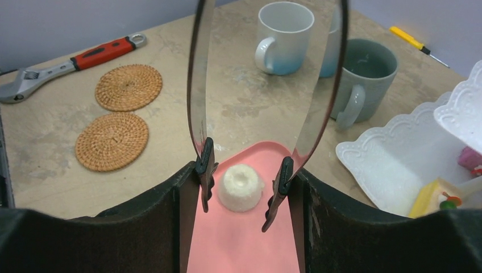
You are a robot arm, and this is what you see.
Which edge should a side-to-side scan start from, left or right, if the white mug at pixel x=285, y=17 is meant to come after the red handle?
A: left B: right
A
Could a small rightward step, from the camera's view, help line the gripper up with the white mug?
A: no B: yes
B
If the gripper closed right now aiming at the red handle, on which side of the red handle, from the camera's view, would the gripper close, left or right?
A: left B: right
B
